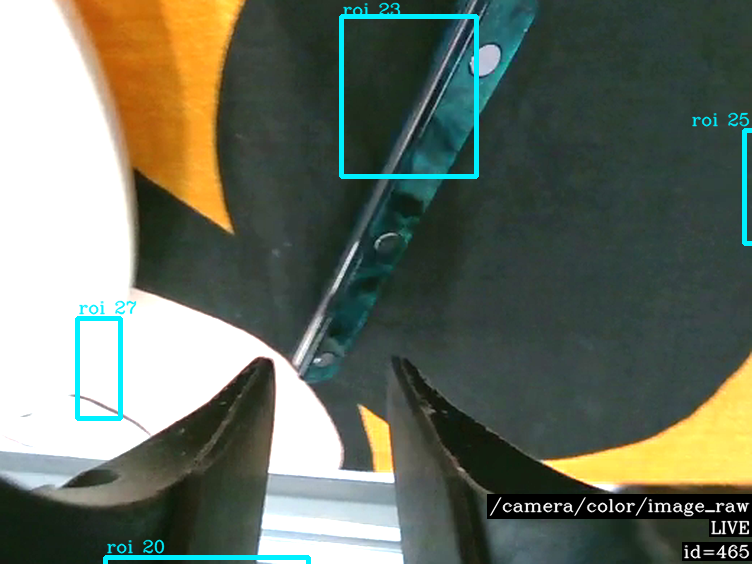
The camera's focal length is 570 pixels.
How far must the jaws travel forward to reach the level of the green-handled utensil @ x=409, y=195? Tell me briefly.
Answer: Around 2.0 cm forward.
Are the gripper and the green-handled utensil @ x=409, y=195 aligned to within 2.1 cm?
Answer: no
